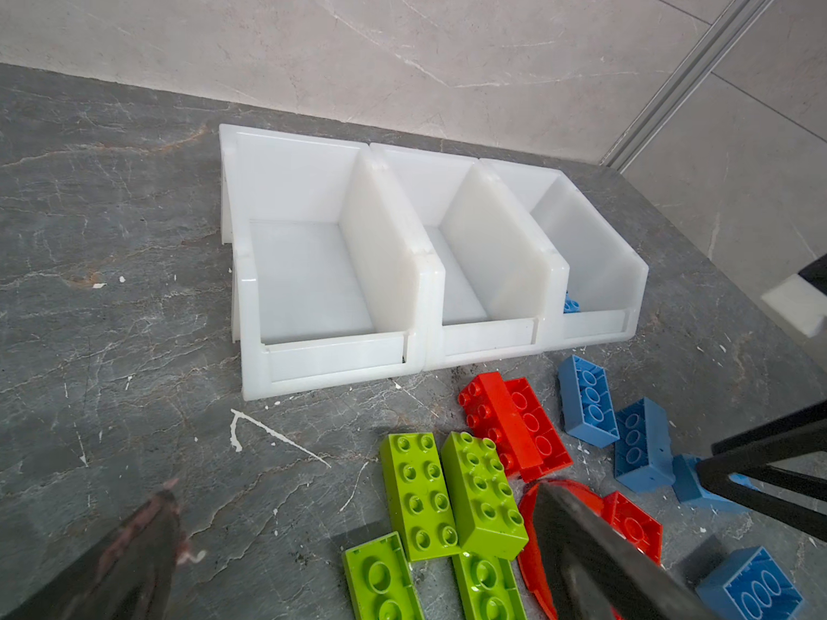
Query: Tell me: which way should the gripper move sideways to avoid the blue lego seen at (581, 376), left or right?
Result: left
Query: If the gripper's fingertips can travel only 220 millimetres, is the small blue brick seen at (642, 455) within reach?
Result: no
